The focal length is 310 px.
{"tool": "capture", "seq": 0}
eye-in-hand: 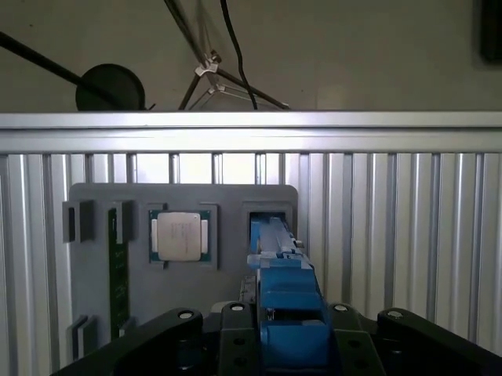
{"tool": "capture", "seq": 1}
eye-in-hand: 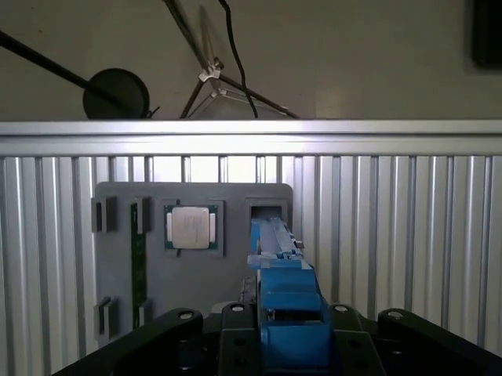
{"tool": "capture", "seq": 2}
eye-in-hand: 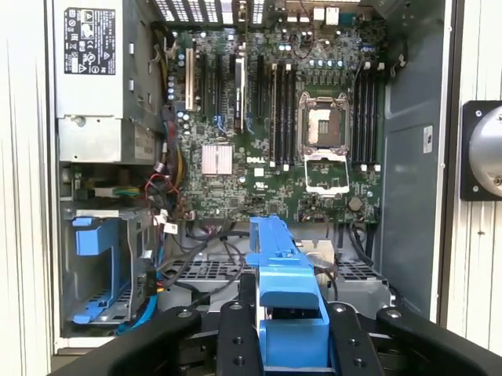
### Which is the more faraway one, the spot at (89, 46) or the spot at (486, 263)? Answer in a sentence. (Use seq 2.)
Checking the spot at (89, 46) against the spot at (486, 263), the farther from the camera turns out to be the spot at (486, 263).

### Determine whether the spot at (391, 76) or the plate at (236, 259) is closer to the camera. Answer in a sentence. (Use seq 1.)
Comparing the spot at (391, 76) with the plate at (236, 259), the nearer to the camera is the plate at (236, 259).

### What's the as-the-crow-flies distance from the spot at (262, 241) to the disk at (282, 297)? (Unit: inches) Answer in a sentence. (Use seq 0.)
distance from the spot at (262, 241) to the disk at (282, 297) is roughly 2.7 inches

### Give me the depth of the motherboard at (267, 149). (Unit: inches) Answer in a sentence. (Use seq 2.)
In camera coordinates, the motherboard at (267, 149) has a depth of 18.3 inches.

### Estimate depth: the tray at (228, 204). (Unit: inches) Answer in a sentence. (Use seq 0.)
The tray at (228, 204) lies at roughly 10.9 inches from the camera.

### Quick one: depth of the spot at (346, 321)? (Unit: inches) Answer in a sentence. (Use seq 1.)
The spot at (346, 321) appears at a camera distance of 4.1 inches.

